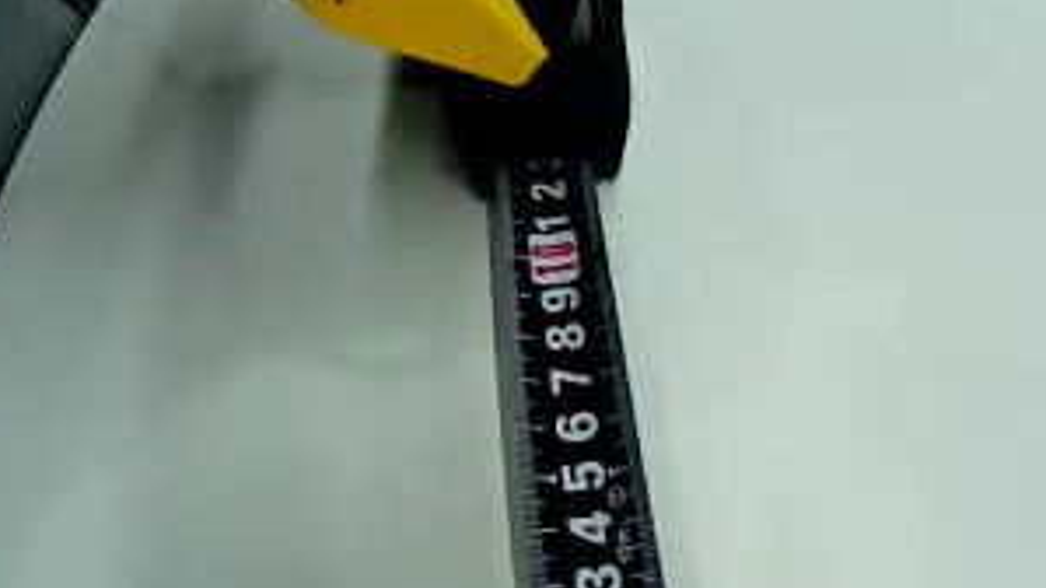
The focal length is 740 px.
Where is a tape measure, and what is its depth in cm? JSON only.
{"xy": [589, 568], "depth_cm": 12.3}
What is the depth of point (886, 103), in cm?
19.5
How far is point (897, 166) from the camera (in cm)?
18.3
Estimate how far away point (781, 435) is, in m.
0.149
